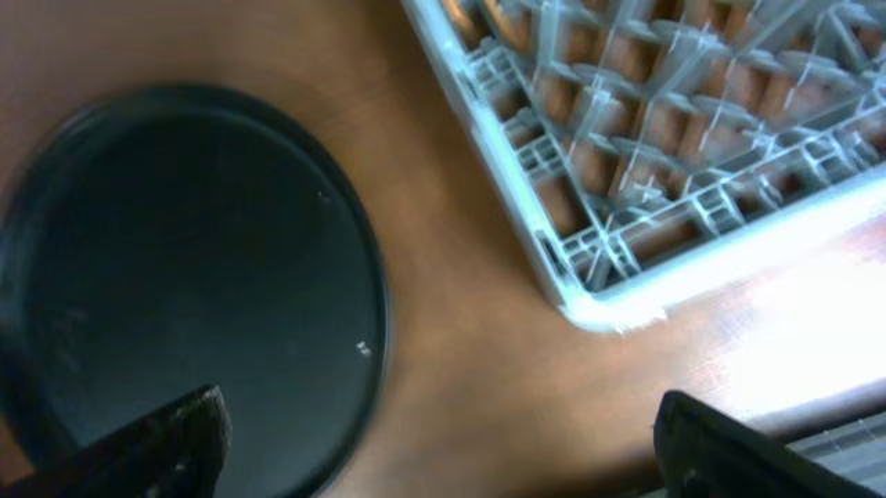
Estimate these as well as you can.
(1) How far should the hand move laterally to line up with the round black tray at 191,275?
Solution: 202 mm to the left
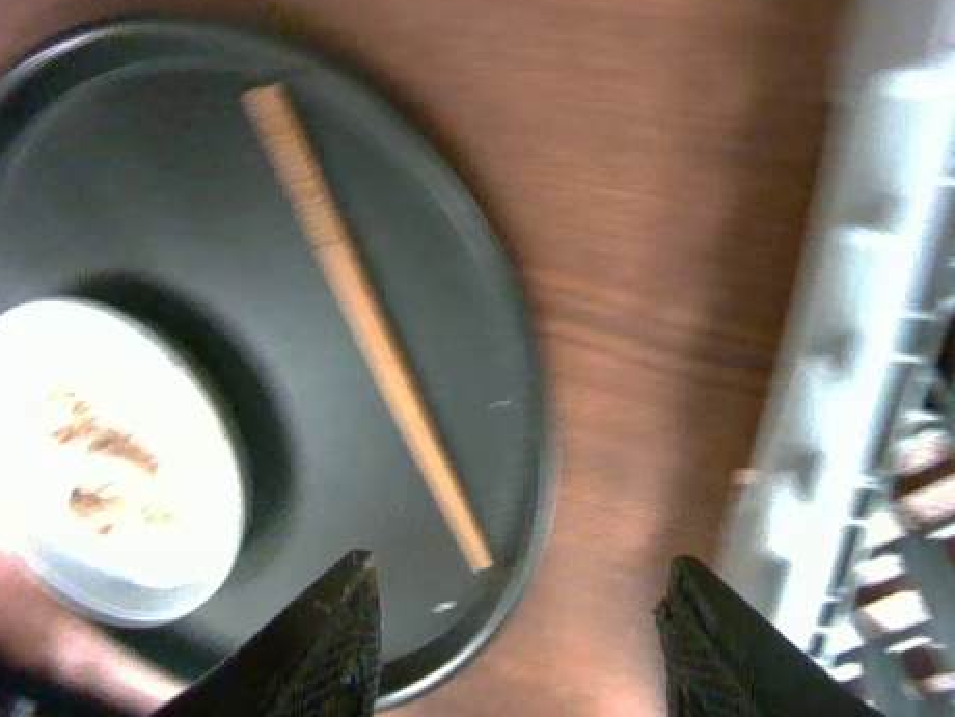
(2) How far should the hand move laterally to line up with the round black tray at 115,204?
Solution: 203 mm to the left
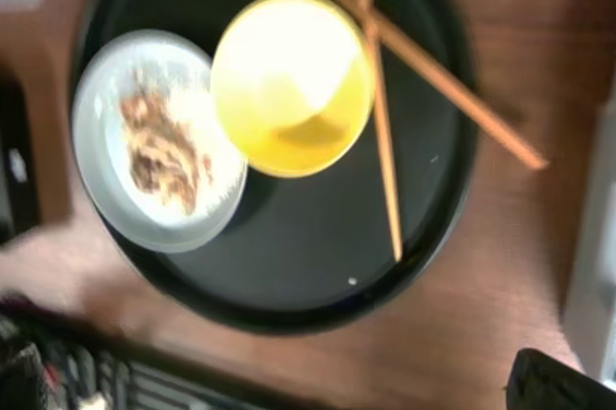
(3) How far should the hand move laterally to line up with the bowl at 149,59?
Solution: 110 mm to the left
